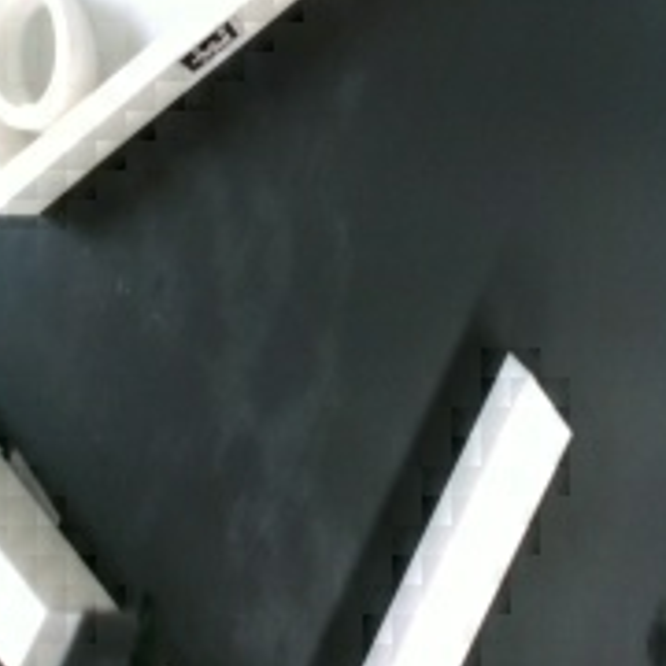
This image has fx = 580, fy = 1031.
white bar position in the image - (x=468, y=545)
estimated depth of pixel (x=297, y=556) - 25 centimetres
